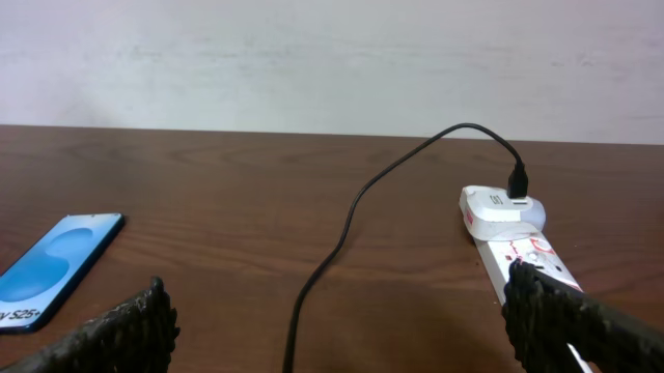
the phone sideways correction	27 centimeters left
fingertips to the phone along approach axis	17 centimeters
